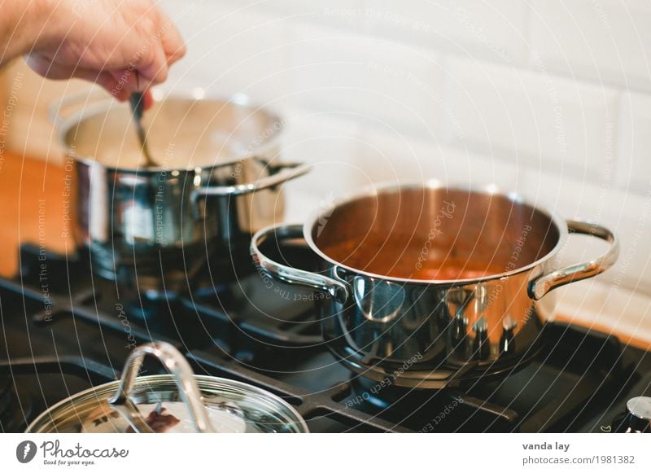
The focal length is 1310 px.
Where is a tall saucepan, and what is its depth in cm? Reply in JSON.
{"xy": [175, 190], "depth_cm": 112.6}
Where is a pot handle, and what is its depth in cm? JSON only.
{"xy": [258, 184], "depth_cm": 112.3}
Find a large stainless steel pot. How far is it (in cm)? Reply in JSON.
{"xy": [433, 306], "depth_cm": 96.6}
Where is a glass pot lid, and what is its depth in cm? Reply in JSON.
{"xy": [170, 404], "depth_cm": 99.4}
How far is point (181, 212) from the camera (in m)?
1.135
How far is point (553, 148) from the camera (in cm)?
115.8
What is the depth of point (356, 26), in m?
1.240
